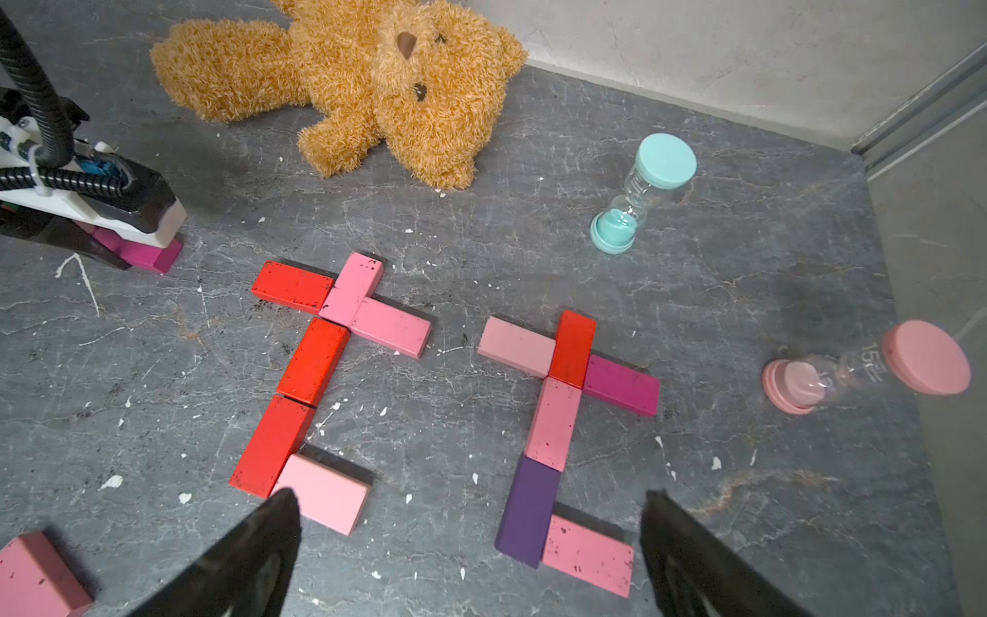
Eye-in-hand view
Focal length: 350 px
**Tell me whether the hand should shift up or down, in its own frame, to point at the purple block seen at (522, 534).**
Down

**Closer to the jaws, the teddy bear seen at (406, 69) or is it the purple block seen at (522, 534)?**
The purple block

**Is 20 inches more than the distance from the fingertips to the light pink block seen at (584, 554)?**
Yes

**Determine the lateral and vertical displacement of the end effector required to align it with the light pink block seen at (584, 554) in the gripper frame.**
Right by 2.9 inches, then down by 6.2 inches

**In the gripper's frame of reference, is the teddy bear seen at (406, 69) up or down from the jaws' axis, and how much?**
Up by 4.9 inches

